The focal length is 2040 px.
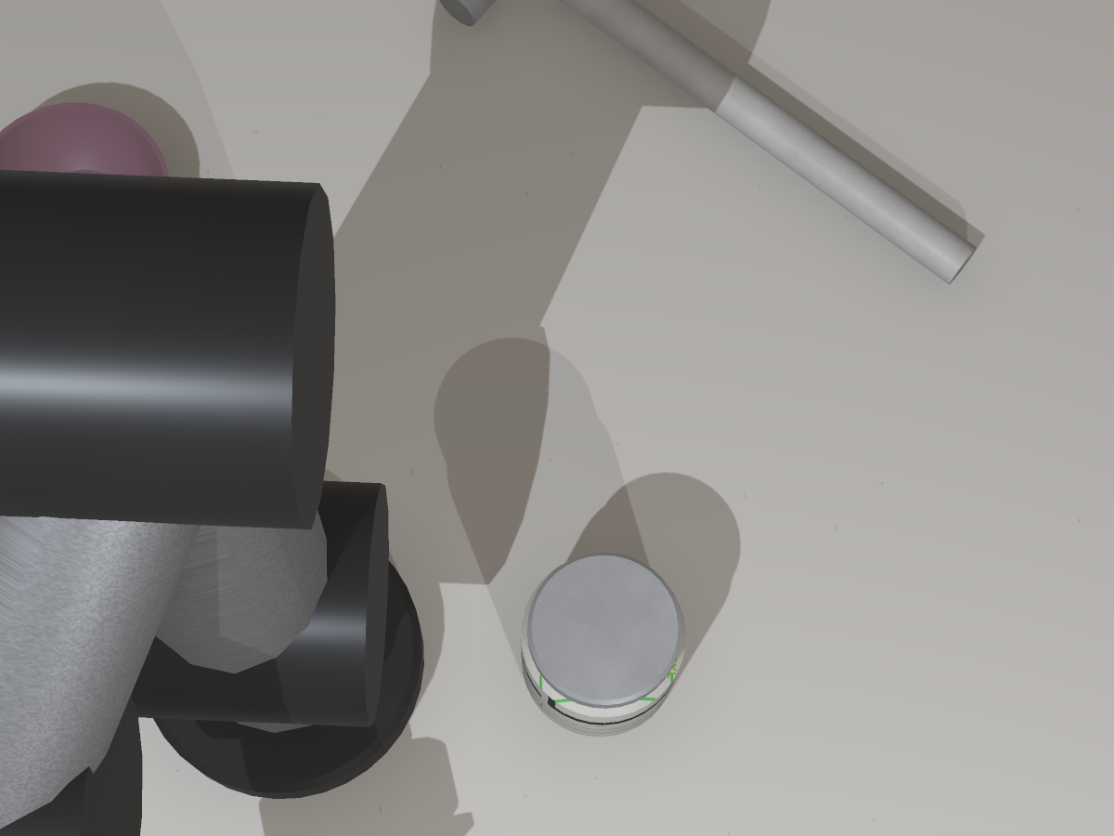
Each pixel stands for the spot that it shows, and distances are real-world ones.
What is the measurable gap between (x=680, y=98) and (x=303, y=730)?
1.356 feet

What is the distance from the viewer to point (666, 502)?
3.578 feet

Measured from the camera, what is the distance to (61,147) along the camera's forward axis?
3.707 feet

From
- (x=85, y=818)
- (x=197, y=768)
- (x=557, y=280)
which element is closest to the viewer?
(x=85, y=818)

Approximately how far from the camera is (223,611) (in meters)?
0.777

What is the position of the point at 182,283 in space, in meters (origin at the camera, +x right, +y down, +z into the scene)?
(-0.108, -0.039, 0.589)

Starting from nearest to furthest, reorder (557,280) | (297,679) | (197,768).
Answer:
(297,679), (197,768), (557,280)

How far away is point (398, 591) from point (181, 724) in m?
0.127

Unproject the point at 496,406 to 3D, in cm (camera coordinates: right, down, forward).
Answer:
(-3.3, -0.6, 110.5)

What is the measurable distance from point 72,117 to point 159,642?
38.1 cm

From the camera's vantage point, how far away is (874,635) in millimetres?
1071

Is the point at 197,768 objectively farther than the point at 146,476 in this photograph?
Yes

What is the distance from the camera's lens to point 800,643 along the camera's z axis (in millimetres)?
1070

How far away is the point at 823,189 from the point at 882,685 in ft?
0.896

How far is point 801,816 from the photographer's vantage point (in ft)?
3.427

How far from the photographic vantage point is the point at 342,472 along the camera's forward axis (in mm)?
1093

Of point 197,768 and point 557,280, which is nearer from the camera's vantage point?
point 197,768

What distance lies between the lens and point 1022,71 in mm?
1165

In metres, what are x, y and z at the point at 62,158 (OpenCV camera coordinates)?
(-0.274, -0.144, 1.133)

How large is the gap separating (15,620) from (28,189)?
5.36 inches

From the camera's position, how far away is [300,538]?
2.552 feet

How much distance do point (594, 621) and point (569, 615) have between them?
0.041ft
